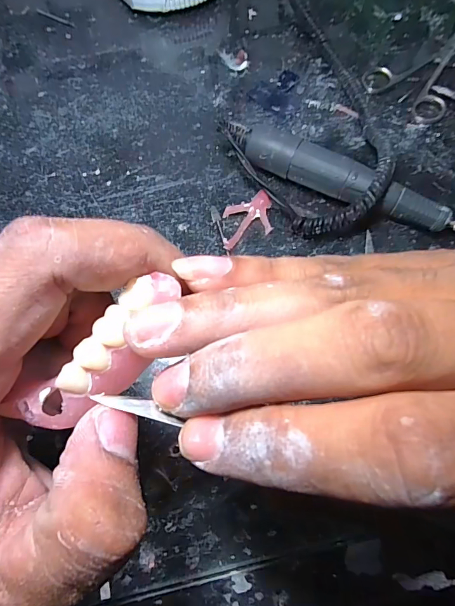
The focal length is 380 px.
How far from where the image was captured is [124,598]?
0.183 m

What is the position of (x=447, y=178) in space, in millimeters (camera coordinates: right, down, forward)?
(163, -92, 292)

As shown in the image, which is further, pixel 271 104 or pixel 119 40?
pixel 119 40

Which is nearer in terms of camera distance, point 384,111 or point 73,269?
point 73,269

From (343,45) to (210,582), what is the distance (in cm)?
41.9

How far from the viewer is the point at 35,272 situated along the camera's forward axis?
80 mm

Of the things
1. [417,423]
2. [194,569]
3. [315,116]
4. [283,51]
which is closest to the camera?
[417,423]

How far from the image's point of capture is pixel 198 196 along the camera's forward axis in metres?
0.284

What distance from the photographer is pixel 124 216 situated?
0.276 m

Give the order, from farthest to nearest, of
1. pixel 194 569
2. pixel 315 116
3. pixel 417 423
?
pixel 315 116 → pixel 194 569 → pixel 417 423

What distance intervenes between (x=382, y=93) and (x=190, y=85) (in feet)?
0.522

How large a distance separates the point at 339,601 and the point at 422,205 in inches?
9.45

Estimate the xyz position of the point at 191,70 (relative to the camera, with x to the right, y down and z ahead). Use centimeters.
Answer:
(-3.1, -19.9, 33.8)

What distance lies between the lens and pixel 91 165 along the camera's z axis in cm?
29.5

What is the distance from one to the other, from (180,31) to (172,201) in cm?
19.0

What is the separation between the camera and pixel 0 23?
1.186 feet

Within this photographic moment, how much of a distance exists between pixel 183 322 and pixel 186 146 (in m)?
0.253

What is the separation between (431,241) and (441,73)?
6.53 inches

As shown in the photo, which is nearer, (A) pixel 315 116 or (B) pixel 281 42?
(A) pixel 315 116

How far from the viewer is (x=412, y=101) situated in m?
0.321

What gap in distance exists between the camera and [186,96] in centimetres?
32.7

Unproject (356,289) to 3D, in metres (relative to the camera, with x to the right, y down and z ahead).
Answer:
(0.031, -0.003, 0.091)

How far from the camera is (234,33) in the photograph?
14.11 inches
